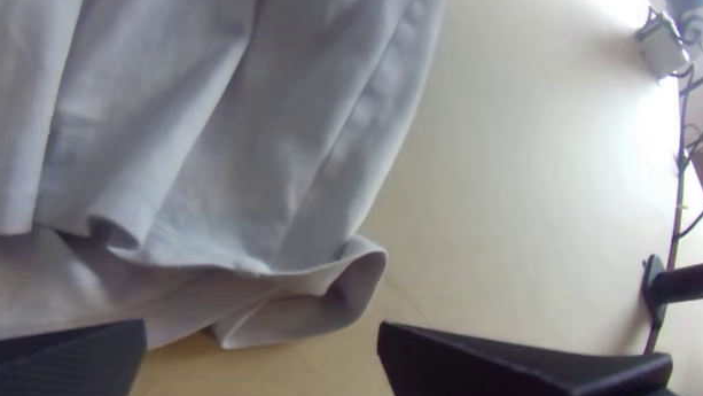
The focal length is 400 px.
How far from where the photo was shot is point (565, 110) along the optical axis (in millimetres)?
271

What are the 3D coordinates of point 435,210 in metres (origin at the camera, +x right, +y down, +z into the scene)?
(0.043, 0.006, 0.199)

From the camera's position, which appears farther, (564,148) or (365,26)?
(564,148)

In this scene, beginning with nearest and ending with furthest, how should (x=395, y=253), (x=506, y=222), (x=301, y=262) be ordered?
1. (x=301, y=262)
2. (x=395, y=253)
3. (x=506, y=222)

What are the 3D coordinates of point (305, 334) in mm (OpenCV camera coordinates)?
(-18, 58, 160)

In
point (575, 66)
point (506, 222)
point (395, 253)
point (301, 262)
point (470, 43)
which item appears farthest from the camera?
point (575, 66)

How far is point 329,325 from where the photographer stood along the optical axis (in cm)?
16.4

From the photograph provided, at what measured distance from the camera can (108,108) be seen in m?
0.138

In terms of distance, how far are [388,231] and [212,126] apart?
9.3 centimetres

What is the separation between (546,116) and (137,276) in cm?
27.2

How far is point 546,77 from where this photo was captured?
0.273 m

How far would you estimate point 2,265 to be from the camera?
0.391 feet

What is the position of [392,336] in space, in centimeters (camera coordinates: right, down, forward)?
(1.1, 3.4, 9.4)

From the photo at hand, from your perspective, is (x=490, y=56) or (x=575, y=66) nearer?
(x=490, y=56)

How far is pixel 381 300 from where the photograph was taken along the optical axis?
17.6 cm

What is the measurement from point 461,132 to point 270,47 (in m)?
0.116

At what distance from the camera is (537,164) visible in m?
0.238

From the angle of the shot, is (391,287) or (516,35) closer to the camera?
(391,287)

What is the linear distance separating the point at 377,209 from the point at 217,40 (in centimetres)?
10.7

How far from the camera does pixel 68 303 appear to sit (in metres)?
0.126

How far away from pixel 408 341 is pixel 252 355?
0.295ft

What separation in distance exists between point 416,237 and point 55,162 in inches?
6.60

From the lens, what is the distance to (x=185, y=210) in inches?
5.80
